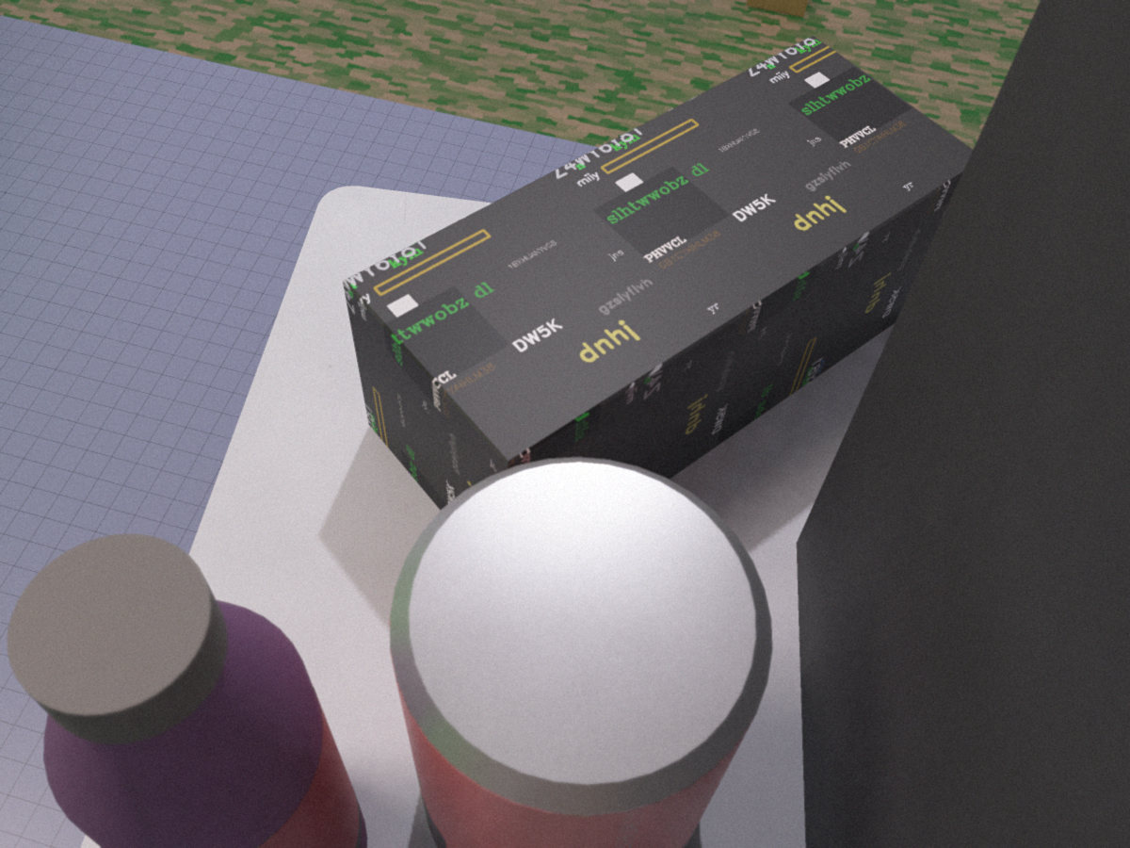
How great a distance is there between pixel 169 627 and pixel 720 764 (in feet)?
0.33

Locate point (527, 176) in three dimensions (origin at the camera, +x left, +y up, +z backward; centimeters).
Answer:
(1.5, 9.7, -43.5)

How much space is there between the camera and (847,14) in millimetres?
1673

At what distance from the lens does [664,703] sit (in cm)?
20.1

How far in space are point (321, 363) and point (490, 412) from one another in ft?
0.38

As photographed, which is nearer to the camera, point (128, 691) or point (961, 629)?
point (128, 691)

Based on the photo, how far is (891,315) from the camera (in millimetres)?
389

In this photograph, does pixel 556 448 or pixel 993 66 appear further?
pixel 993 66

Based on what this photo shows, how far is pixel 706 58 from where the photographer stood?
5.243 ft

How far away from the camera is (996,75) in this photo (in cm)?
160.5

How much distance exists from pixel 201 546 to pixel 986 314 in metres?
0.24

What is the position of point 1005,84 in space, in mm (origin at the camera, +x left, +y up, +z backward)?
(-80, 62, -201)

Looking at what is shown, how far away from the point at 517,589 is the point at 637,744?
0.122 ft

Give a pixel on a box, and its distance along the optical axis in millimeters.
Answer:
(657,280), 310 millimeters

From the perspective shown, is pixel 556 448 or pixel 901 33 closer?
pixel 556 448

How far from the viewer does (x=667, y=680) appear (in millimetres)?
203

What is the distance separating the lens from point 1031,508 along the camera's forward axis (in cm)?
17.0

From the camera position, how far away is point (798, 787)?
30.3 cm
